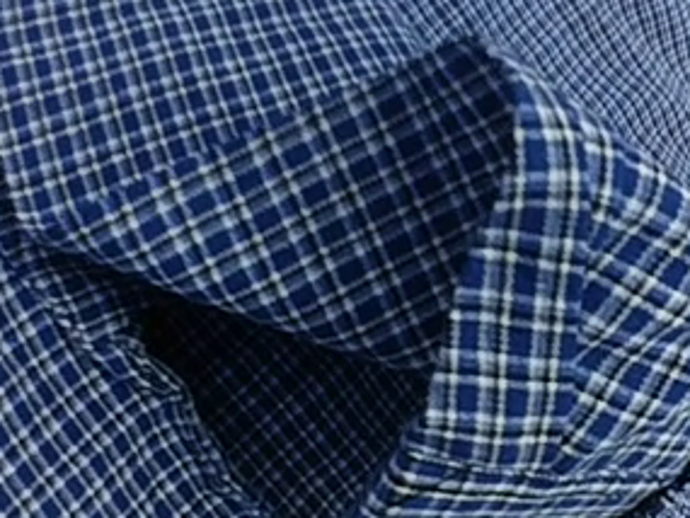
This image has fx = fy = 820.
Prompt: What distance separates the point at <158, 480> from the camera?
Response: 17.4 cm

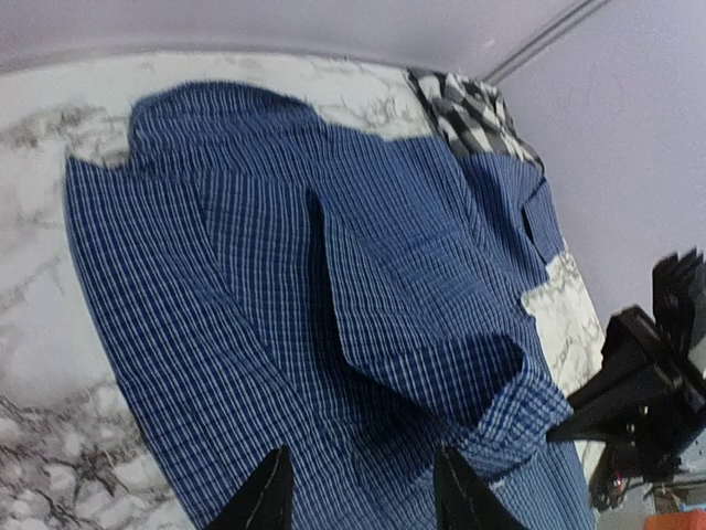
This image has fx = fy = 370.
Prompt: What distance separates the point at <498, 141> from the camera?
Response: 48.5 cm

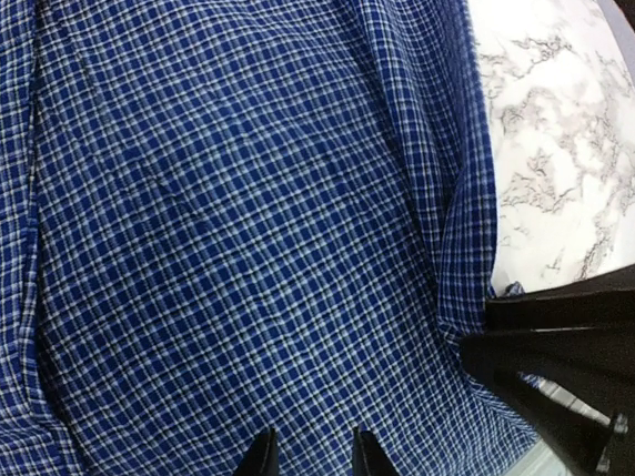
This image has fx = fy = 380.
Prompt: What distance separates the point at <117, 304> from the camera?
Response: 11.2 cm

